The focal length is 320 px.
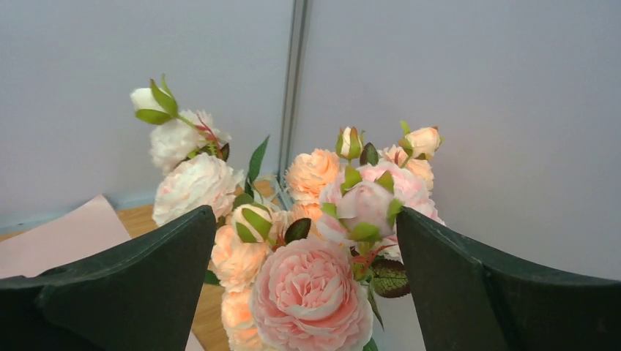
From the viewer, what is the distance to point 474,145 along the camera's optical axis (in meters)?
0.345

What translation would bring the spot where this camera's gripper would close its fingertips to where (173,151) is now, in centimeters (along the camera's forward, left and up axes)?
(11.6, 10.7, 3.7)

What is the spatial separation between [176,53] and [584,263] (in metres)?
0.665

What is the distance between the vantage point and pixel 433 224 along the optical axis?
0.111 meters

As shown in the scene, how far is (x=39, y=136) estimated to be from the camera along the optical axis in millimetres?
593

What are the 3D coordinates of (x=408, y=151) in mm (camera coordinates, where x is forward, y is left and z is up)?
(273, -88, 19)

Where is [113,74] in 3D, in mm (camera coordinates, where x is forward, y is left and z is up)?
(574, 358, 184)

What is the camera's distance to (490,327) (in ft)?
0.235

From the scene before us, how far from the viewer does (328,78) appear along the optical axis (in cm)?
60.2

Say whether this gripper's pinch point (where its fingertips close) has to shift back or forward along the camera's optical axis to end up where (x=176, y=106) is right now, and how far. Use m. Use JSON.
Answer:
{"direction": "forward", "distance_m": 0.103}

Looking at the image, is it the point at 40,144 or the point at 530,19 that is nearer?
the point at 530,19

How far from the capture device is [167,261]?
9.7cm

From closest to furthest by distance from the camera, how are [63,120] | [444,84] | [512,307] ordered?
[512,307] < [444,84] < [63,120]

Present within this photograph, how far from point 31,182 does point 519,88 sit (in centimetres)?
85.5

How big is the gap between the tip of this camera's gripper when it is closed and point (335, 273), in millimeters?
55

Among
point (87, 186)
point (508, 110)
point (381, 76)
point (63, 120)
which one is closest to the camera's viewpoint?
point (508, 110)

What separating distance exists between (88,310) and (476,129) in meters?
0.366

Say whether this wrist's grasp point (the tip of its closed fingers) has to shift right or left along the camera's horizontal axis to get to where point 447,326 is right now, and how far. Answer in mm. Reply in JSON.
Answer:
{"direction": "right", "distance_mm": 48}

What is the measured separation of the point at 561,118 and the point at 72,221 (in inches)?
34.76

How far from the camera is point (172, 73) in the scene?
0.618 meters

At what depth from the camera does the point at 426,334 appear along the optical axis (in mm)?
110

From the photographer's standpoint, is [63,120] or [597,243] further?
[63,120]

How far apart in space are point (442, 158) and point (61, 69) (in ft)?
2.068

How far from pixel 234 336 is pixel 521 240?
29.0cm

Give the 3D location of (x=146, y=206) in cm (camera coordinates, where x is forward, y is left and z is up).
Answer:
(76.5, 39.5, -8.0)

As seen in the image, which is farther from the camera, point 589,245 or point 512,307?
point 589,245

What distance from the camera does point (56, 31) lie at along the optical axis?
0.499 m
